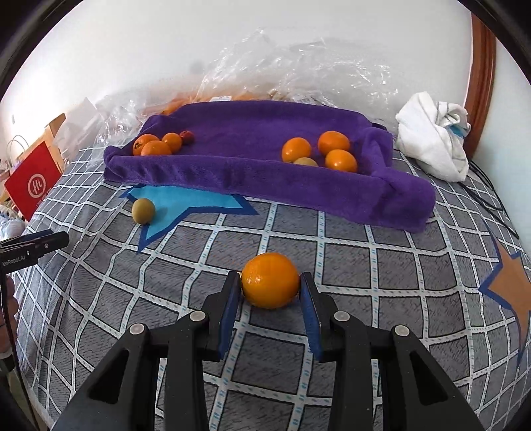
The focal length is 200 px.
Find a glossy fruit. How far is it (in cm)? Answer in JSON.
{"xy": [270, 280], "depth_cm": 10.7}
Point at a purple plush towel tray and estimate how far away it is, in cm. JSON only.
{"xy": [265, 185], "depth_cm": 17.9}
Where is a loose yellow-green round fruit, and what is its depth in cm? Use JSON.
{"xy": [143, 211], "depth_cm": 16.5}
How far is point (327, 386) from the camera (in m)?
0.08
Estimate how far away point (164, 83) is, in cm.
41.1
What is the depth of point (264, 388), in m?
0.09
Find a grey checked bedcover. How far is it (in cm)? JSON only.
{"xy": [99, 282], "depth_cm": 12.7}
